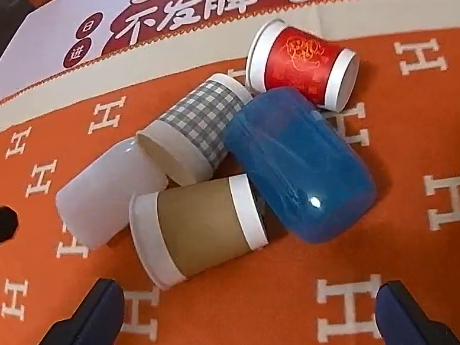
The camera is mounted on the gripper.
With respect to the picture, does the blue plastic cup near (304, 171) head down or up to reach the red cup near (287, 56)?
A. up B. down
A

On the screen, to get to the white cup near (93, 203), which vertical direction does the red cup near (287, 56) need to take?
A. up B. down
B

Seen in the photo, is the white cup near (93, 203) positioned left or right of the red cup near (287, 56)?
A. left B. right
A

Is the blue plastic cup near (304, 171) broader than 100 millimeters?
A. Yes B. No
B

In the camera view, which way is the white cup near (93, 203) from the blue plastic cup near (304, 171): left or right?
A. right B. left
B

